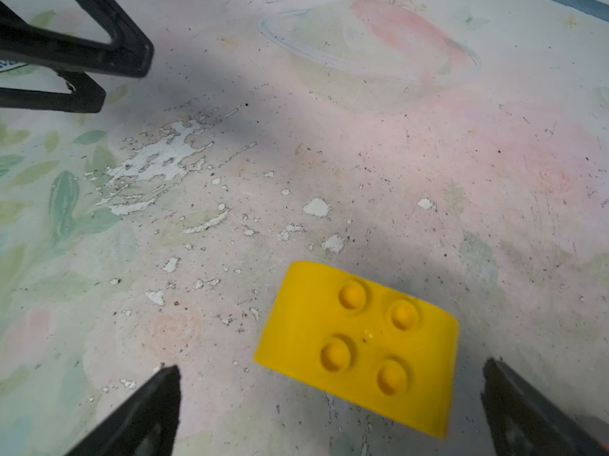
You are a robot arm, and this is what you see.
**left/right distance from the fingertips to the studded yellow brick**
8 mm to the right

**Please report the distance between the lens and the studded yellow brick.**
roughly 91 mm

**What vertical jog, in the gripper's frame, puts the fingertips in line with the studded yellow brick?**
14 mm up

